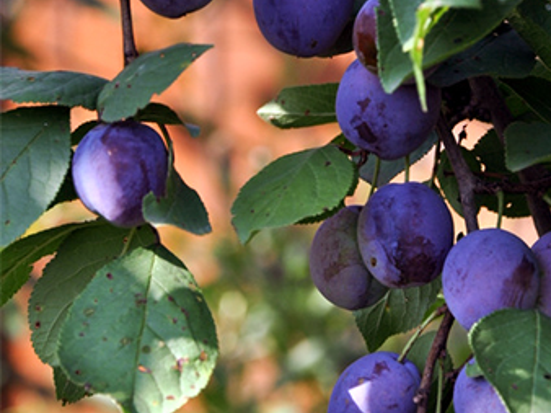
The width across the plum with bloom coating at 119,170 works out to 3.2 centimeters.
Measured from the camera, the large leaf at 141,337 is 46.7 centimeters away.
